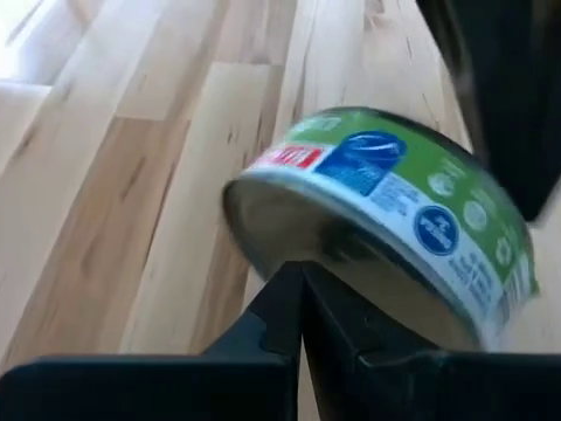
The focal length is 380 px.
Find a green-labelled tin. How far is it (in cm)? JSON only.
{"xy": [366, 198], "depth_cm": 7.6}
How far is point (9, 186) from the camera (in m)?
0.184
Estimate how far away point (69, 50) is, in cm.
23.3
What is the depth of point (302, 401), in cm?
13.4
